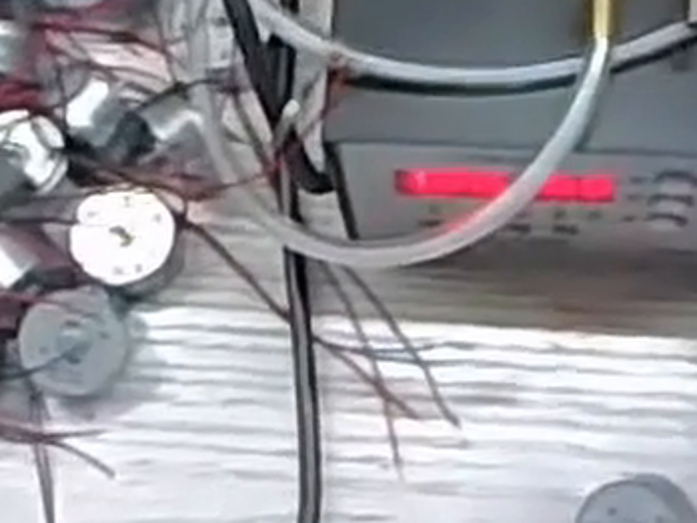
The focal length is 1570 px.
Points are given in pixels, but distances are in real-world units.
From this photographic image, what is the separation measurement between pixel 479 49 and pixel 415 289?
7.7 centimetres

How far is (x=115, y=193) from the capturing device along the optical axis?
361 millimetres

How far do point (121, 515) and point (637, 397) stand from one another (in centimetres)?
11.8

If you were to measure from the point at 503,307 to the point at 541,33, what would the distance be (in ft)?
0.258

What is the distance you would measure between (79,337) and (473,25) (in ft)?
0.370

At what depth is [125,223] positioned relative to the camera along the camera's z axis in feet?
1.175

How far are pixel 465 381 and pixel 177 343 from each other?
67mm

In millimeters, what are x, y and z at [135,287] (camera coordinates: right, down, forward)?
(-48, 6, 362)

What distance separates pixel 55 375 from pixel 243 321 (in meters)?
0.044

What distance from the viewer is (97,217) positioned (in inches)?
14.14

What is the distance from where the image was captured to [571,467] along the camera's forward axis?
13.62 inches

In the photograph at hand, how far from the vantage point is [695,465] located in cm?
34.5

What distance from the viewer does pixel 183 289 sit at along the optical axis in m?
0.368

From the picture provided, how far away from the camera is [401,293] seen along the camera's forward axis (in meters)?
0.360

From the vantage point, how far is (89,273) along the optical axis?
357 millimetres

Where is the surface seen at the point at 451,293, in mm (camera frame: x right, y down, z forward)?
(24, 7, 360)

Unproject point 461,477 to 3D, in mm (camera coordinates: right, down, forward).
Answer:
(25, 48, 348)

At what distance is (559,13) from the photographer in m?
0.300
